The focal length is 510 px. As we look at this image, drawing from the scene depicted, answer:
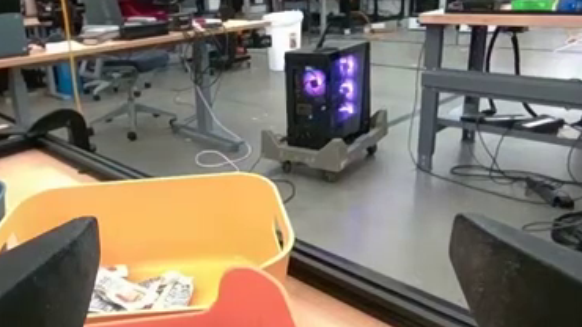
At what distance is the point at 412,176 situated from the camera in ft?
7.72

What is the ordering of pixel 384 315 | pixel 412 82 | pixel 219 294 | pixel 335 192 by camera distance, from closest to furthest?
pixel 219 294 < pixel 384 315 < pixel 335 192 < pixel 412 82

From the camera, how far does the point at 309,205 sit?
2.12m

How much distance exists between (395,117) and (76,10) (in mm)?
1913

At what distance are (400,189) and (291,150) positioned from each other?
19.96 inches

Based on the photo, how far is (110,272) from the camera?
1.353 feet

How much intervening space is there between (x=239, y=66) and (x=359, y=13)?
1.11 m

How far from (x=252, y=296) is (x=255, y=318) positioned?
0.01 m

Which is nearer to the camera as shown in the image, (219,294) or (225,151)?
(219,294)

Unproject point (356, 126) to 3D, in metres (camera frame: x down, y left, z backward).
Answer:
(-0.176, -0.298, -2.460)

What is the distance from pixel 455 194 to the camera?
7.106 ft

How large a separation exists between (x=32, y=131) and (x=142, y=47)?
5.159 ft

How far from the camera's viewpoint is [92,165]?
2.081 feet

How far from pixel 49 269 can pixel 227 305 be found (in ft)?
0.77

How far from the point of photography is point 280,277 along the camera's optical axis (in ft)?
1.12

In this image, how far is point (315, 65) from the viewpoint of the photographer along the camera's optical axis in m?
2.24

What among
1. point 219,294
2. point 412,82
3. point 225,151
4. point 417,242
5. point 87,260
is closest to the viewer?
point 87,260

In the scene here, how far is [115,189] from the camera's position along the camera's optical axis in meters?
0.41

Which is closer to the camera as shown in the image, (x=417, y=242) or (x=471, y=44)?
(x=417, y=242)

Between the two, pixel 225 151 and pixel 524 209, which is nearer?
pixel 524 209

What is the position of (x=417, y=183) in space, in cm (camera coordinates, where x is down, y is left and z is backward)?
(8.3, -53.3, -227.8)

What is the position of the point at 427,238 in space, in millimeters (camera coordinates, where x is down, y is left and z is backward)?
(257, -462, -1847)

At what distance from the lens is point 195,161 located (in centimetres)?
264.9
